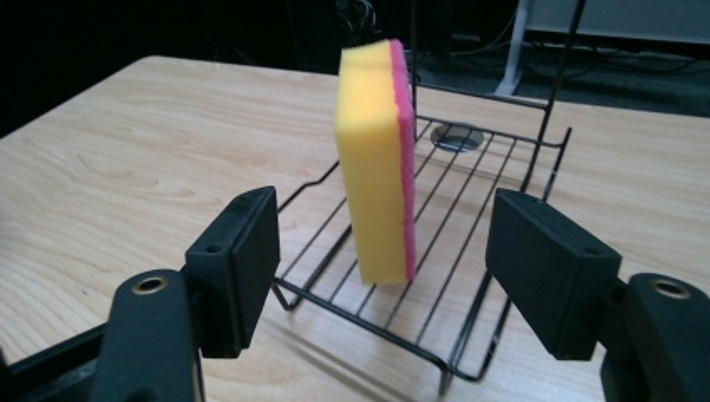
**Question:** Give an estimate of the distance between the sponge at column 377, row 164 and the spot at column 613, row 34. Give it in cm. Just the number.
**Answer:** 156.9

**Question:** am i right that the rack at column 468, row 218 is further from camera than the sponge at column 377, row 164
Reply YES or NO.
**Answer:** YES.

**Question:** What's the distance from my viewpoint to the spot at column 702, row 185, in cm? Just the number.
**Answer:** 27.0

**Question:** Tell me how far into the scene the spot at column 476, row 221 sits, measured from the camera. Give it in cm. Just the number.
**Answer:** 27.1

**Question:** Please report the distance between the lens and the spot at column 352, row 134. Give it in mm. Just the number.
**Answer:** 136

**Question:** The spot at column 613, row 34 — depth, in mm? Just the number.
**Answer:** 1283

